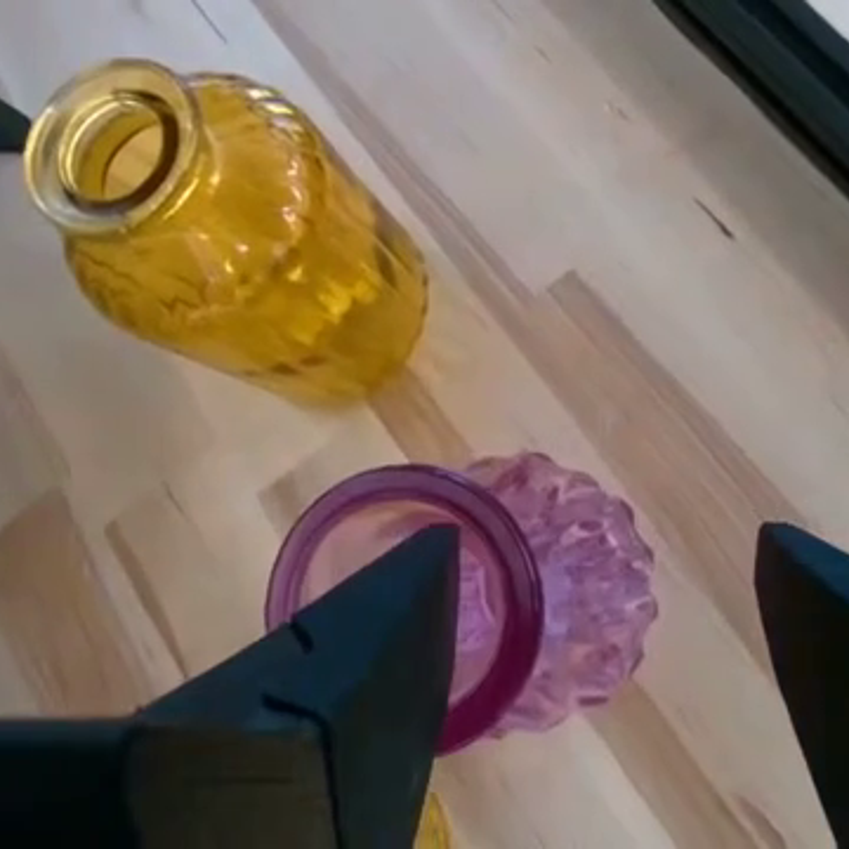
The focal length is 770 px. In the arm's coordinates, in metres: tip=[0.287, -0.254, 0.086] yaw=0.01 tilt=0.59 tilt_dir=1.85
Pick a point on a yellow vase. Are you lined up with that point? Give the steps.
Yellow vase: pixel (244, 258)
Going straight down, the gripper lands at: (643, 570)
Offset right in the image ≈ -0.071 m
Offset up in the image ≈ 0.059 m
Image right, in the arm's axes = (cos(yaw), sin(yaw)) = (cos(0.01), sin(0.01)) = (1.000, 0.010)
Image up, in the arm's axes = (-sin(yaw), cos(yaw)) = (-0.010, 1.000)
Move = offset right · image right + offset up · image up = -0.071 · (1.000, 0.010) + 0.059 · (-0.010, 1.000) = (-0.072, 0.058) m
Target = tip + move = (0.287, -0.254) + (-0.072, 0.058) = (0.215, -0.196) m
Distance to move = √((-0.072)² + 0.058²) = 0.092 m
Lined up (within 0.02 m)? 0.092 ≥ 0.02, so no
